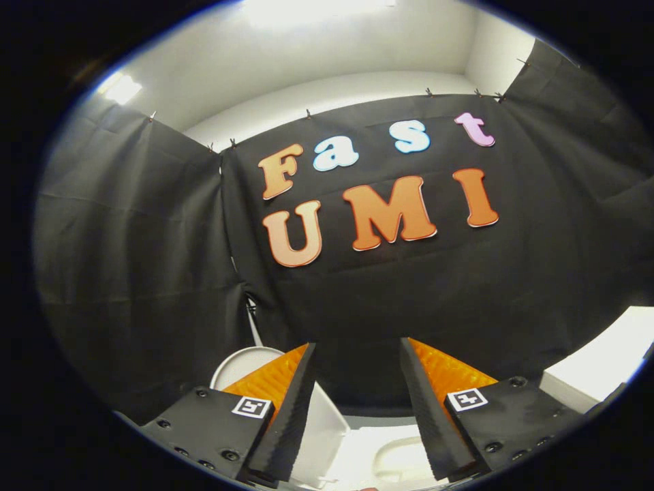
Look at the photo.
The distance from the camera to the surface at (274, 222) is 1140 millimeters.
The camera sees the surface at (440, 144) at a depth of 911 millimeters.
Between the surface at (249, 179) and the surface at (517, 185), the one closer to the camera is the surface at (517, 185).
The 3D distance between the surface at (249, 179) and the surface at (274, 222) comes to 360 millimeters.
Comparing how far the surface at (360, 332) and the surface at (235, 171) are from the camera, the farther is the surface at (235, 171).
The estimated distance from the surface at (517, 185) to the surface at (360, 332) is 1164 millimeters.
